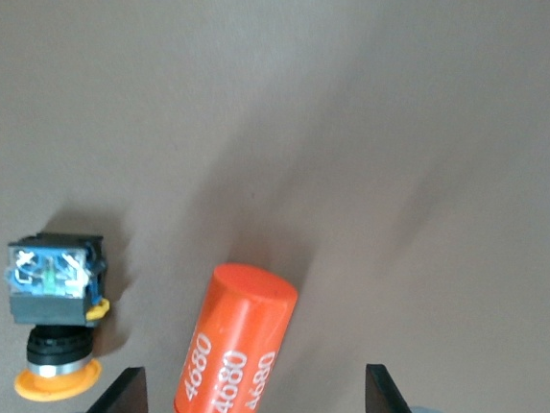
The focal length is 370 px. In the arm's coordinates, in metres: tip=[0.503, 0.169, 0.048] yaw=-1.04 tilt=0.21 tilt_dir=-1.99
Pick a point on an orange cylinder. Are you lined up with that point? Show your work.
Orange cylinder: pixel (250, 302)
Spot straight below the gripper: (255, 353)
Offset right in the picture ~ -0.002 m
Offset up in the picture ~ 0.027 m
Picture right, in the arm's axes = (cos(yaw), sin(yaw)) = (cos(-1.04), sin(-1.04)) = (0.506, -0.862)
Picture up, in the arm's axes = (-sin(yaw), cos(yaw)) = (0.862, 0.506)
Move = offset right * picture right + offset up * picture up = -0.002 * (0.506, -0.862) + 0.027 * (0.862, 0.506) = (0.022, 0.015) m
Goal = tip + move = (0.503, 0.169) + (0.022, 0.015) = (0.525, 0.184) m
Length of the move = sqrt(0.022**2 + 0.015**2) = 0.027 m
Lined up (within 0.02 m)? 0.027 >= 0.02, so no
